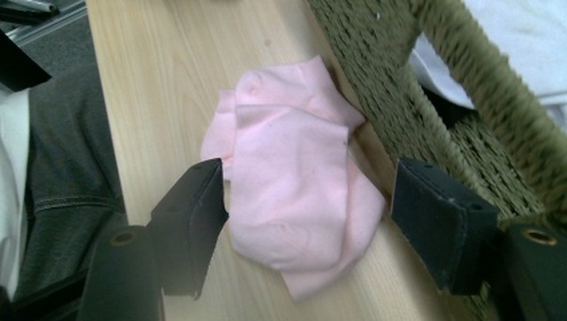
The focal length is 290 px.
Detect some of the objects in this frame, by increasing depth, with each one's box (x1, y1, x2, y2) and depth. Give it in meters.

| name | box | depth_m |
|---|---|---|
| green woven basket | [309, 0, 567, 233] | 0.092 |
| white cloth | [409, 0, 567, 108] | 0.176 |
| pink cloth | [202, 56, 384, 300] | 0.186 |

